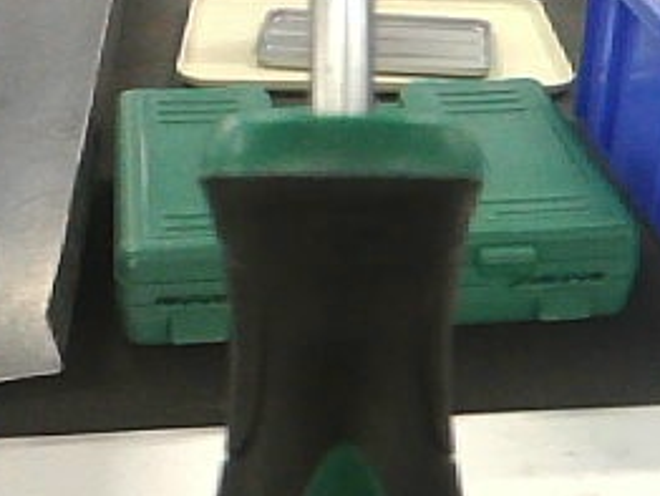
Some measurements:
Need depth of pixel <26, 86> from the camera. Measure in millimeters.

1100

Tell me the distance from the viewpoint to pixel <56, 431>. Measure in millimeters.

793

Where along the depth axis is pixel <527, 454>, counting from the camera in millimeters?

783

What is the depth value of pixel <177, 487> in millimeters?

752

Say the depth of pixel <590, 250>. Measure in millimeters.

816

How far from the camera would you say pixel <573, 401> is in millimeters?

827

